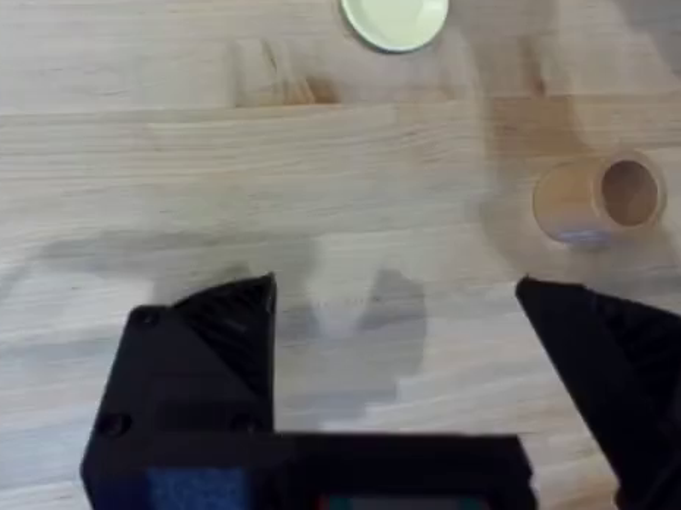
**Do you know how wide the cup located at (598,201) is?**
Around 5.5 centimetres

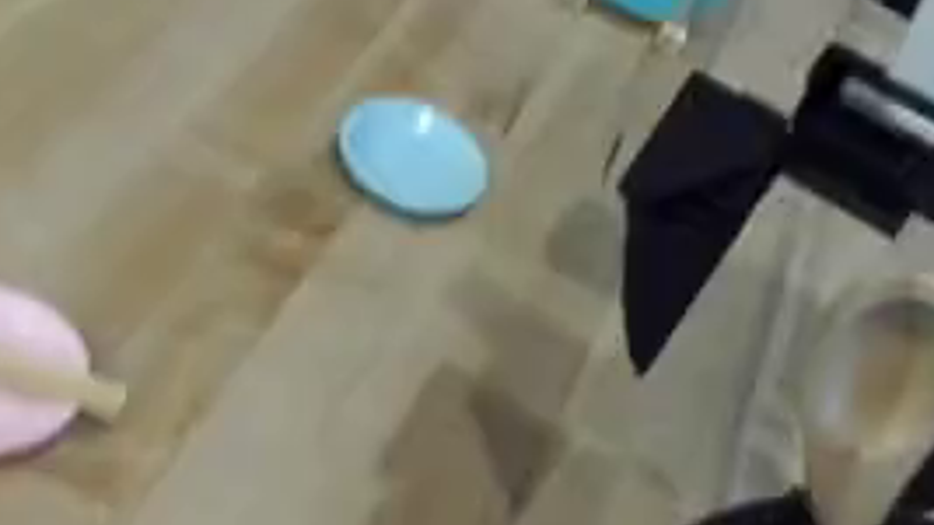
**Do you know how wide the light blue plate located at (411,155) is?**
Around 8.0 centimetres

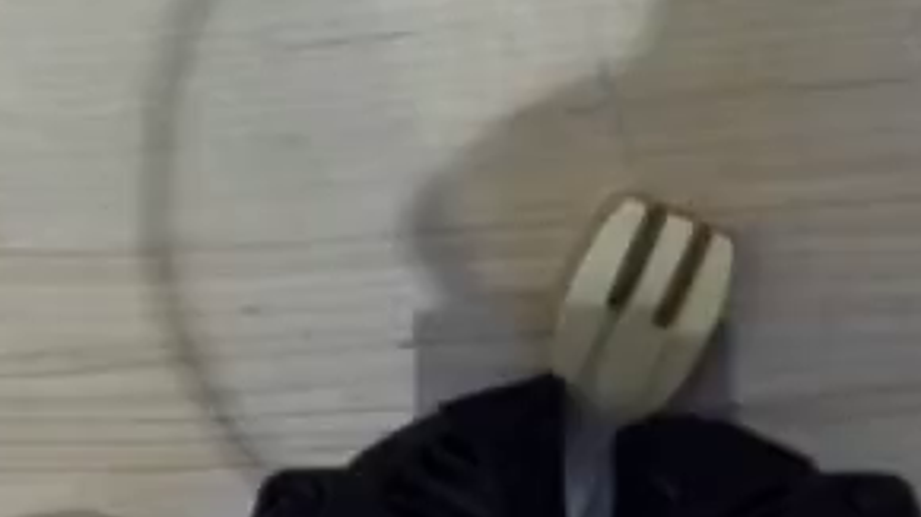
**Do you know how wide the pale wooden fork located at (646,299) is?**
Around 2.8 centimetres

